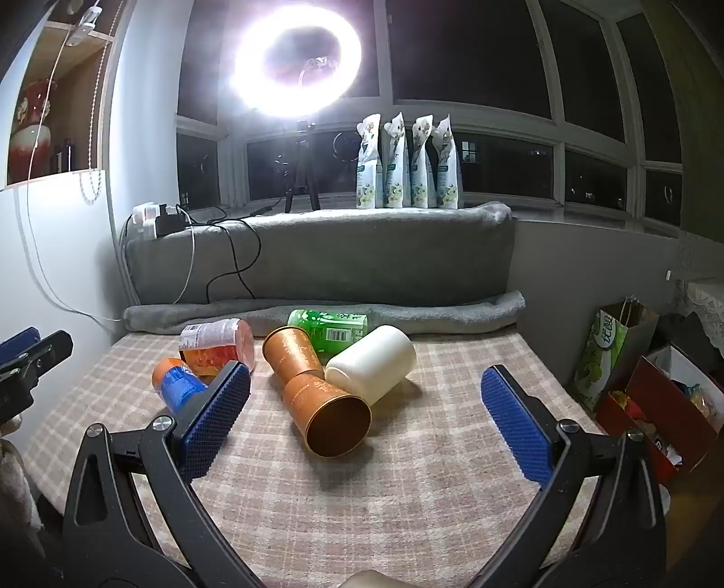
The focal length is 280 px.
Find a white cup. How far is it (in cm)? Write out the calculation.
Location: (373, 362)
Opposite edges: (353, 343), (392, 388)
Apparent size = √((392 − 353)² + (388 − 343)²) = 60 px
Real size ≈ 7.0 cm
Depth = focal length × real size / apparent size = 280 × 7.0 / 60 = 32.7 cm
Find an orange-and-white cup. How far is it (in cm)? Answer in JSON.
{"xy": [215, 346], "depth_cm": 33.2}
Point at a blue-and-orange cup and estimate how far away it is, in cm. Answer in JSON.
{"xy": [179, 387], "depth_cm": 25.1}
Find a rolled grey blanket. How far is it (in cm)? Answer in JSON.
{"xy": [430, 312], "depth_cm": 44.7}
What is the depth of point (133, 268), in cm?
49.6
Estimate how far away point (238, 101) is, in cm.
99.8
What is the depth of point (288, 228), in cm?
46.7
